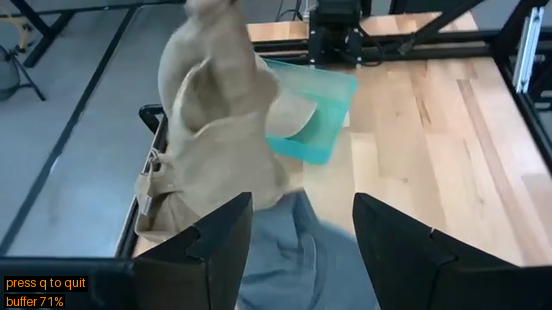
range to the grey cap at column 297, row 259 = 0.379 m
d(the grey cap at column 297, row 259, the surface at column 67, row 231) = 1.593 m
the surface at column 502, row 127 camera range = 0.534 m
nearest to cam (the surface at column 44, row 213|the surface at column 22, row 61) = the surface at column 44, row 213
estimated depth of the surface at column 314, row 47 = 0.665 m
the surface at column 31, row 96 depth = 2.110 m
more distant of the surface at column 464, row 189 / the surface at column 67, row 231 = the surface at column 67, row 231
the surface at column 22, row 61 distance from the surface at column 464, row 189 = 3.152 m
